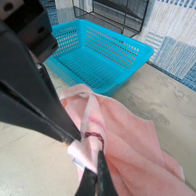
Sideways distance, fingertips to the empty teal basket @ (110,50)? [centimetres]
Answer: right 6.3 centimetres
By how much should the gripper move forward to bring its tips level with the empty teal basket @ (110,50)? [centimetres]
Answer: 40.0 centimetres
